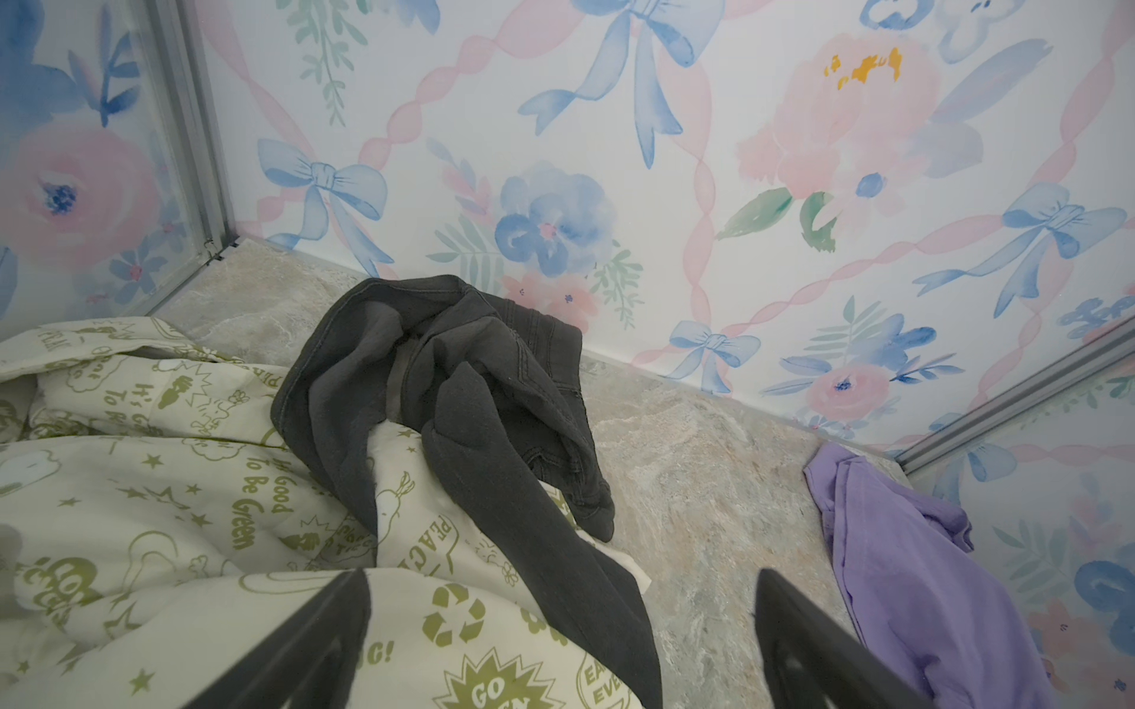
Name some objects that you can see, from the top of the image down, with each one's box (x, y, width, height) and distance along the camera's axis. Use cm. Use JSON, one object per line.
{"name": "dark gray pants", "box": [272, 276, 389, 433], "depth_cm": 38.9}
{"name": "cream green printed blanket", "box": [0, 318, 640, 391], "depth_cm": 20.6}
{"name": "purple cloth", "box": [805, 443, 251, 266], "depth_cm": 47.3}

